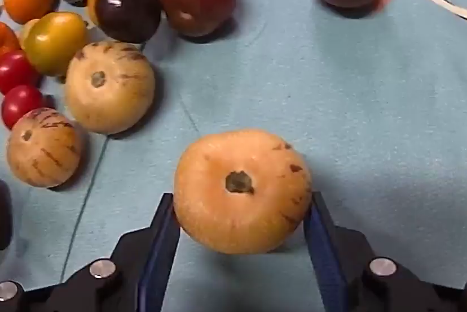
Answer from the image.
**Question:** As the image shows it, is the tan fruit seen at column 241, row 185 left or right of the dark round fruit seen at column 128, row 9?
**Answer:** Right.

**Question:** Is the tan fruit seen at column 241, row 185 more than 0.8 in in width?
**Answer:** Yes.

**Question:** To get to the dark round fruit seen at column 128, row 9, what vertical direction in the photo does the tan fruit seen at column 241, row 185 need to move in?
**Answer:** Up.

